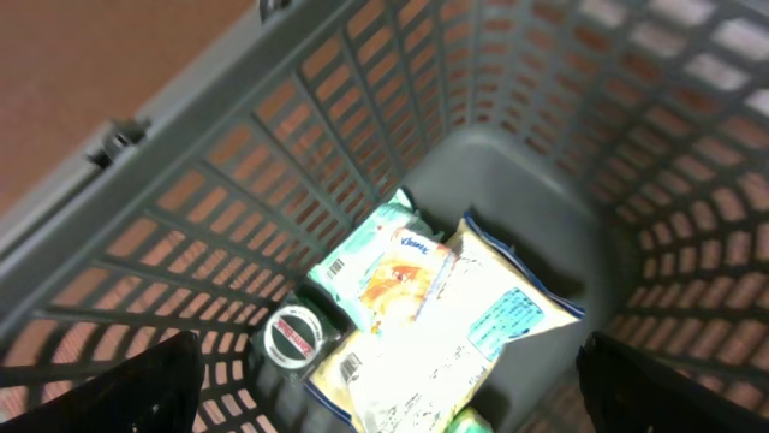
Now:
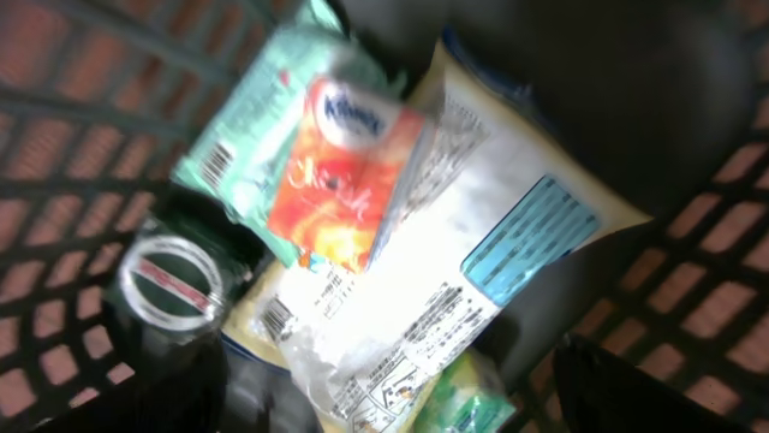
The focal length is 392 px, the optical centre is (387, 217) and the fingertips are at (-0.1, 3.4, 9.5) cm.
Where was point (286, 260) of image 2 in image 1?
[363, 328]
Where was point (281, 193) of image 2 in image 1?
[371, 282]
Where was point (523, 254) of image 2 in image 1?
[499, 327]
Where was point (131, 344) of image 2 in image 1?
[251, 379]
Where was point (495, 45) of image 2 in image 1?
[493, 223]
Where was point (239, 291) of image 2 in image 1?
[330, 348]
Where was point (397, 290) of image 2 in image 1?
[427, 346]
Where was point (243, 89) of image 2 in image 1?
[357, 232]
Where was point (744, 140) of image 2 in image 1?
[639, 284]
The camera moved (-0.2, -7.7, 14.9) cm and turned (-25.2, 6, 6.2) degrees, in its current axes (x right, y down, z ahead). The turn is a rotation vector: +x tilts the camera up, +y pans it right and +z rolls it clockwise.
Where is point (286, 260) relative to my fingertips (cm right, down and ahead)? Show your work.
Same point in image 1: (363, 328)
Lens distortion: small
With the camera's turn undone = (363, 328) rotated by (25.2, -6, -6.2) degrees = (325, 157)
Disparity in y = 157 - 260 = -103 px
Pixels from centre = 157 - 217 = -60 px
Depth = (focal length * move down - pixels from centre * move ahead) / disparity = (392 * (-7.7) - (-60) * 14.9) / (-103) = (-3018.4 - (-894)) / (-103) = -2124.4 / (-103) = 20.6 cm
Right of the camera = (x - centre x) * depth / focal length = (286 - 387) * 20.6 / 392 = -5.3 cm
Down from the camera = (y - centre y) * depth / focal length = (260 - 217) * 20.6 / 392 = 2.3 cm
Offset = (right, down, depth) - fingertips = (-5.3, 2.3, 20.6) - (-0.1, 3.4, 9.5) = (-5.2, -1.1, 11.1) cm
Would closing now pinch that exact spot? no
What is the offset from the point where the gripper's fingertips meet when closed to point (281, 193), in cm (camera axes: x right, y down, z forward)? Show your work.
Same point in image 1: (371, 282)
Lens distortion: small
With the camera's turn undone = (371, 282) rotated by (25.2, -6, -6.2) degrees = (326, 110)
Disparity in y = 110 - 193 = -83 px
Pixels from centre = 110 - 217 = -107 px
Depth = (focal length * move down - pixels from centre * move ahead) / disparity = (392 * (-7.7) - (-107) * 14.9) / (-83) = (-3018.4 - (-1594.3)) / (-83) = -1424.1 / (-83) = 17.2 cm
Right of the camera = (x - centre x) * depth / focal length = (281 - 387) * 17.2 / 392 = -4.7 cm
Down from the camera = (y - centre y) * depth / focal length = (193 - 217) * 17.2 / 392 = -1.1 cm
Offset = (right, down, depth) - fingertips = (-4.7, -1.1, 17.2) - (-0.1, 3.4, 9.5) = (-4.6, -4.5, 7.7) cm
Would closing now pinch that exact spot? no
